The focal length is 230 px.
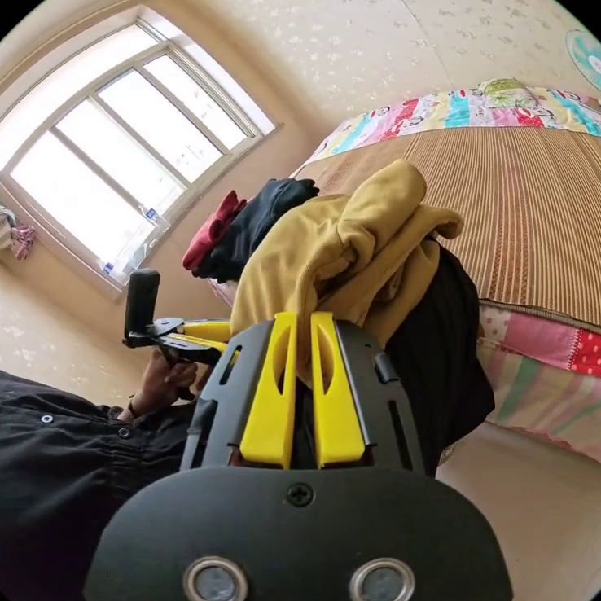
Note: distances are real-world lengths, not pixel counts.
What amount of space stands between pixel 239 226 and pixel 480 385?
2.517ft

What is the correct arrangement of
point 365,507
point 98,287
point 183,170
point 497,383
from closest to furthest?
point 365,507 < point 497,383 < point 98,287 < point 183,170

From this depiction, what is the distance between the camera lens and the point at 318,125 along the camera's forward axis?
1.826m

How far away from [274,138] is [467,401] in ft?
7.243

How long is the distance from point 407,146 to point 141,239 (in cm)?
176.5

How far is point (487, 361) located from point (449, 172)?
56.1cm

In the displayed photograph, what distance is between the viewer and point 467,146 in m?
0.570

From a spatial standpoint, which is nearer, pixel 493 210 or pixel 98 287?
pixel 493 210

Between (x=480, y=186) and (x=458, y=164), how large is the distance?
0.155m

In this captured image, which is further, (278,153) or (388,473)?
(278,153)

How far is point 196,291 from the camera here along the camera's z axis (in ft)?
5.262

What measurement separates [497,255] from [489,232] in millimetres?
69

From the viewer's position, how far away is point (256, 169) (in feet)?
5.564

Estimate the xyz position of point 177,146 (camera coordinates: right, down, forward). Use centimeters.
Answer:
(-101.2, -130.7, 150.8)

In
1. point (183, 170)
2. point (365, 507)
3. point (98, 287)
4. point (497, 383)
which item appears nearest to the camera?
point (365, 507)

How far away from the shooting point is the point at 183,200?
1.555 m

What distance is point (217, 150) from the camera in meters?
1.703

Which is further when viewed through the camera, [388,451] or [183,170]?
[183,170]

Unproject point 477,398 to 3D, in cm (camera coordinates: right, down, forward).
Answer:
(31.6, 16.7, 30.7)

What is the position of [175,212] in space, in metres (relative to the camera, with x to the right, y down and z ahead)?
(-0.940, -0.681, 1.514)

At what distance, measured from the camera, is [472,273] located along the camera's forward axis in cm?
34.6

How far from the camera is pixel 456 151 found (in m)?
0.585

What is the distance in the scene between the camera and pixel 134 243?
1.413 metres
